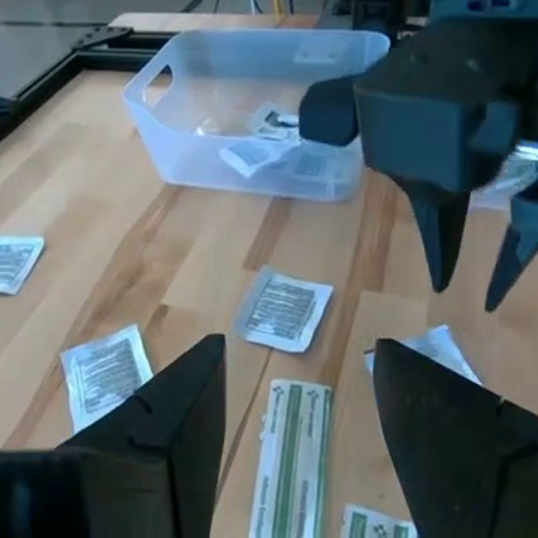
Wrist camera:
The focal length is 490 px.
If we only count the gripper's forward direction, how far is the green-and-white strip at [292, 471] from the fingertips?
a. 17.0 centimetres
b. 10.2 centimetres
b
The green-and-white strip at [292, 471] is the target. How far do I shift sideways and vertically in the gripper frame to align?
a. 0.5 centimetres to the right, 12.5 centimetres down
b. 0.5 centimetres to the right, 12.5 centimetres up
a
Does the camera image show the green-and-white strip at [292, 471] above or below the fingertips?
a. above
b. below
b
